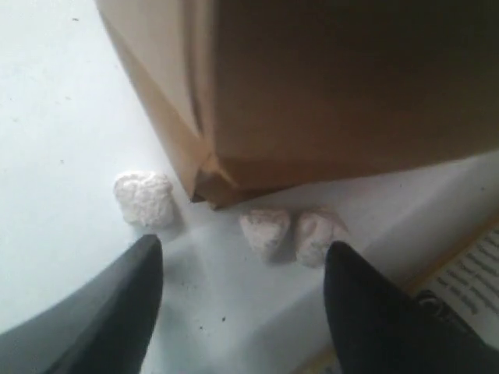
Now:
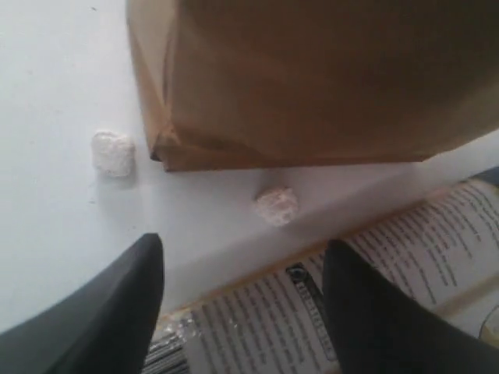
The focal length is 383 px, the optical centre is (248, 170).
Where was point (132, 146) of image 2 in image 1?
[168, 186]
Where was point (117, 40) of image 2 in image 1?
[114, 53]
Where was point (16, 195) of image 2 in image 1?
[39, 284]
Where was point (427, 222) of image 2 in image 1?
out of view
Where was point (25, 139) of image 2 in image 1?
[33, 210]
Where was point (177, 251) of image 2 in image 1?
[257, 307]
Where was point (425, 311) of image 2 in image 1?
on the gripper
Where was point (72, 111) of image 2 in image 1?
[81, 159]
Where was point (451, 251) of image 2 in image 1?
out of view
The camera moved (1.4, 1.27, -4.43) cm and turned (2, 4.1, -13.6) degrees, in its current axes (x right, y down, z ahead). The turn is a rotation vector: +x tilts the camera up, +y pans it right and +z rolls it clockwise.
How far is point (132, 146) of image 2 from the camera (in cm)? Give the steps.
Match in image 1: (168, 186)
Lens distortion: small
Without the rotation = (168, 186) rotated by (-2, -4.1, 13.6) degrees = (136, 177)
Parallax in y = 177 - 146 = 31 px
Pixels from centre = 177 - 170 = 7 px
Depth = (focal length * move down - pixels from centre * move ahead) / parallax = (383 * 1.27 - 7 * (-4.43)) / 31 = (486.41 - (-31.01)) / 31 = 517.42 / 31 = 16.7 cm
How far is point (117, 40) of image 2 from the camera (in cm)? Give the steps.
Match in image 1: (114, 53)
Lens distortion: small
Without the rotation = (114, 53) rotated by (-2, -4.1, 13.6) degrees = (115, 33)
Parallax in y = 33 - 40 = -7 px, too small to triangulate
Estimated depth: about 18.9 cm
